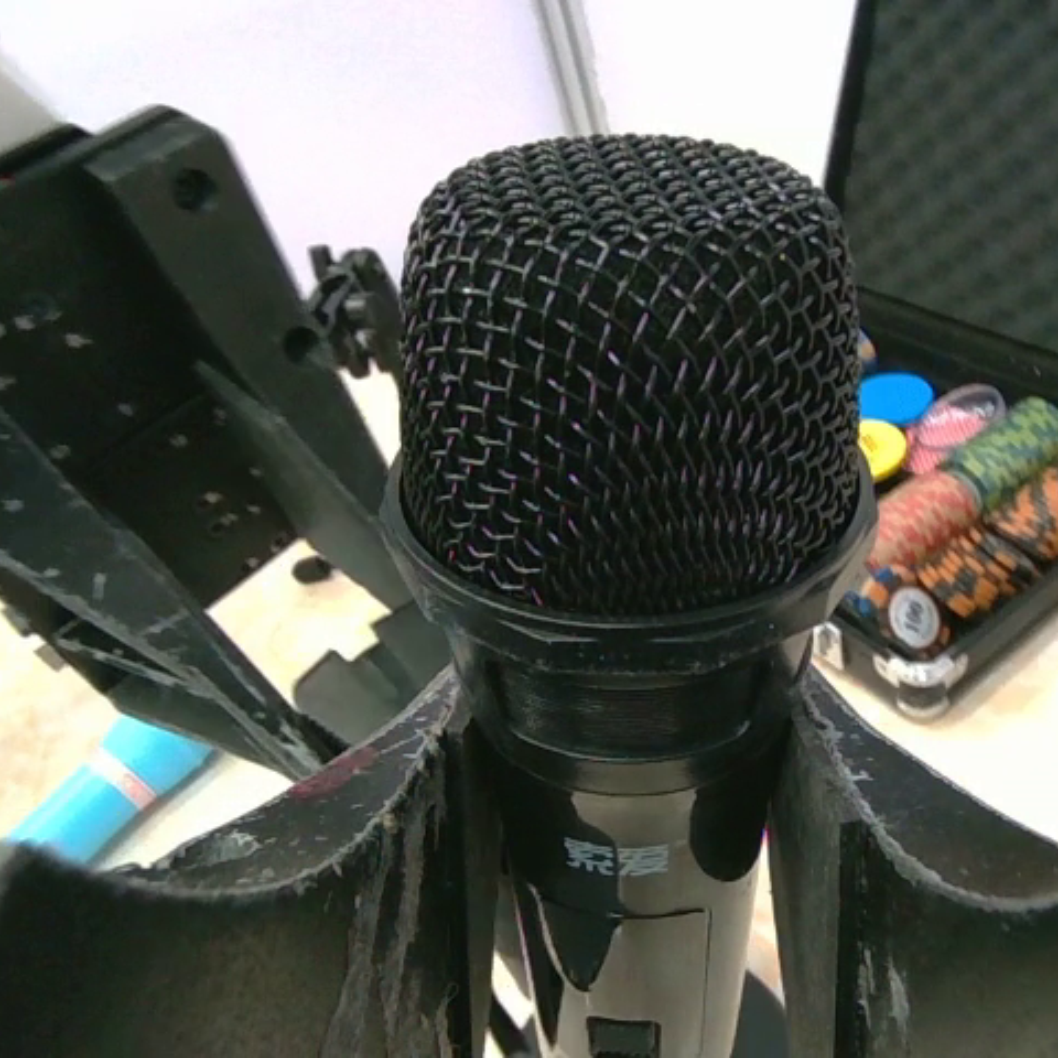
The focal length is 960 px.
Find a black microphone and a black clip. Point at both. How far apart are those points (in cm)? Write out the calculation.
Black microphone: pixel (631, 501), depth ≈ 8.2 cm
Black clip: pixel (353, 307), depth ≈ 43.0 cm
Difference in the image plane ≈ 17.1 cm
Depth difference = 43.0 − 8.2 = 34.8 cm
Straight-line distance = √(difference in the image plane² + depth difference²) = √(17.1² + 34.8²) = 38.8 cm
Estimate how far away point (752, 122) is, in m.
0.789
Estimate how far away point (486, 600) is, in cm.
8.7
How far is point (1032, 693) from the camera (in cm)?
41.9
